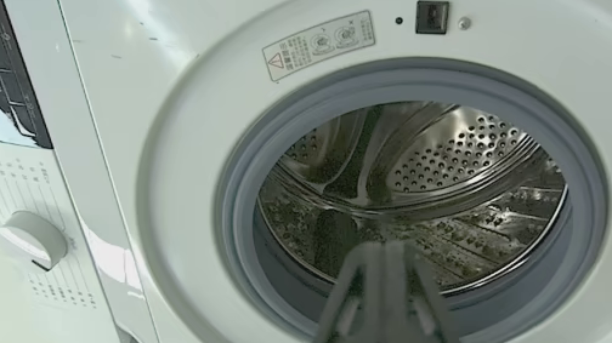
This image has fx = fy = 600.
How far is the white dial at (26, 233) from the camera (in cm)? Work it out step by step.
Actual span: about 5.5 cm
Edge pixels: (10, 217), (56, 263)
Span in the image = sqrt((56 - 10)^2 + (263 - 217)^2) = 65 px
Distance = focal length * actual span / span in the image = 600 * 5.5 / 65 = 50.8 cm
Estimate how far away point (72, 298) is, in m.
0.59
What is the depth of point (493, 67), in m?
0.43
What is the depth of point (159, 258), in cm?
55.4
